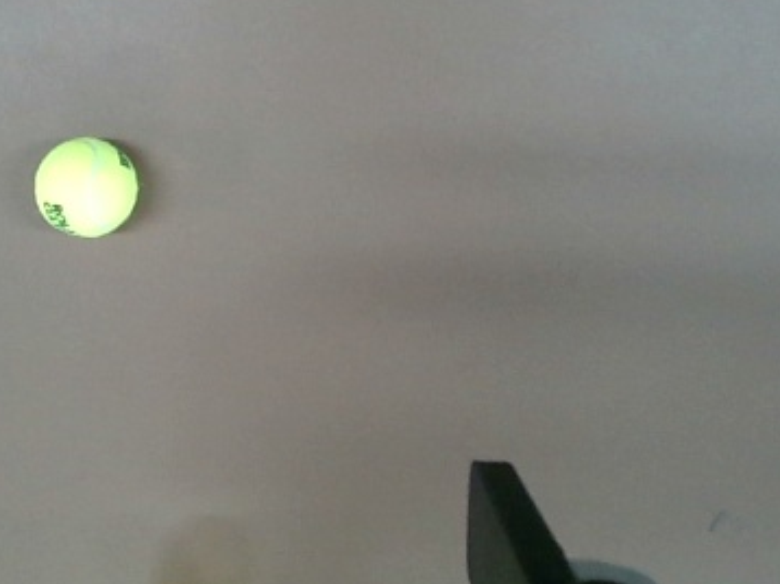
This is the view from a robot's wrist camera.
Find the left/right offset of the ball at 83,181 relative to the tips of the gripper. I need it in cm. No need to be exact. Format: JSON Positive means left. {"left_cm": 11}
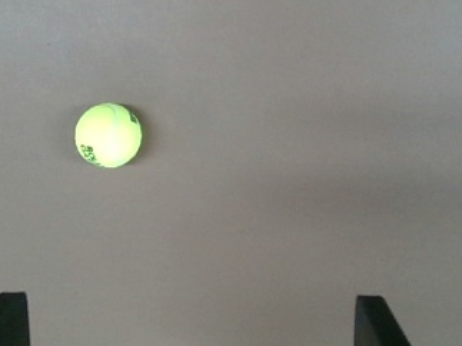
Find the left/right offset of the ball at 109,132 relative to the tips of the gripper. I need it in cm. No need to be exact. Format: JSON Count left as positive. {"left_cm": 11}
